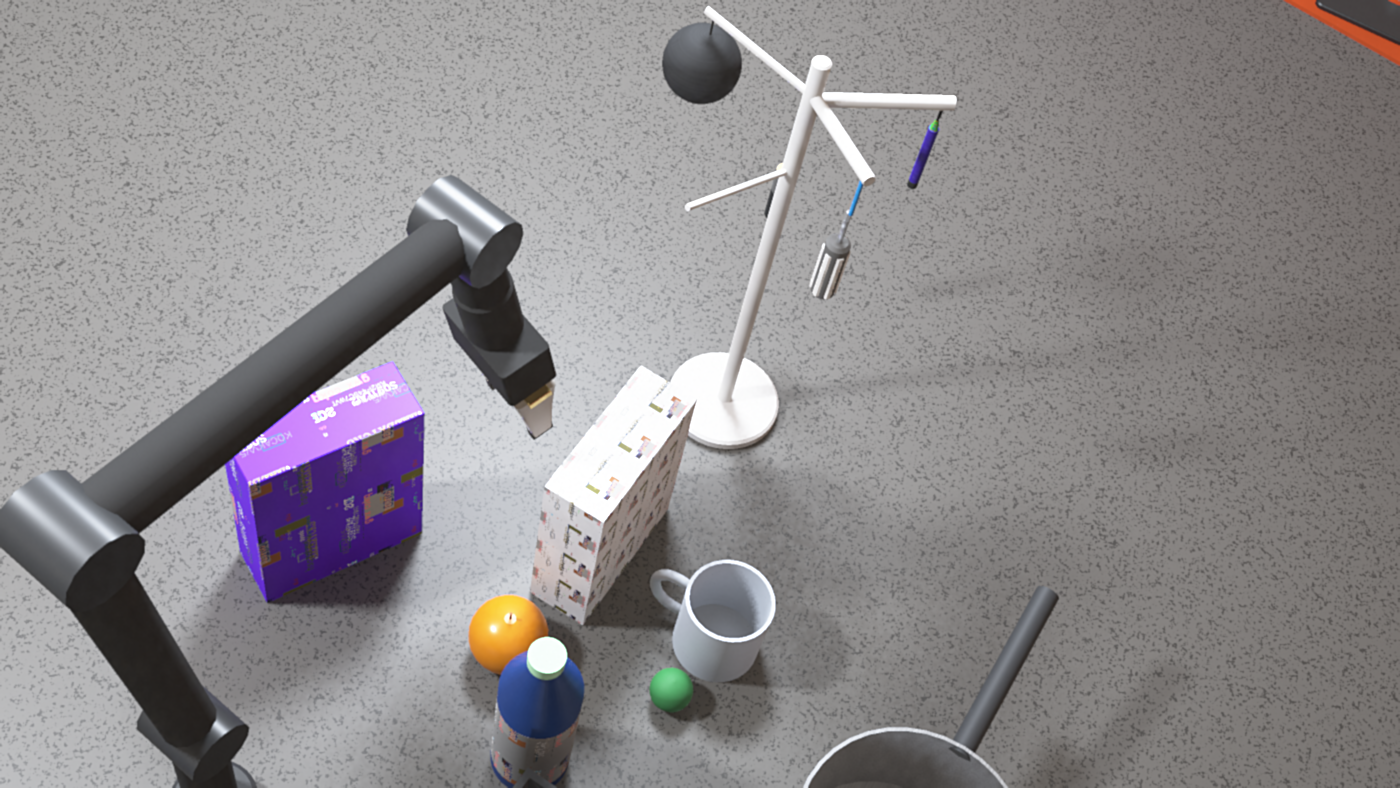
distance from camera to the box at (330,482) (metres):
1.38
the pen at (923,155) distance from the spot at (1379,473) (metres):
0.73
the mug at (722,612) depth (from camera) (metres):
1.54
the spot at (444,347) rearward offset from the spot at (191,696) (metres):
0.54
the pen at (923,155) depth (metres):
1.38
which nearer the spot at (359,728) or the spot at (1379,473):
spot at (359,728)
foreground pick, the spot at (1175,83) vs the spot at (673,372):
spot at (673,372)
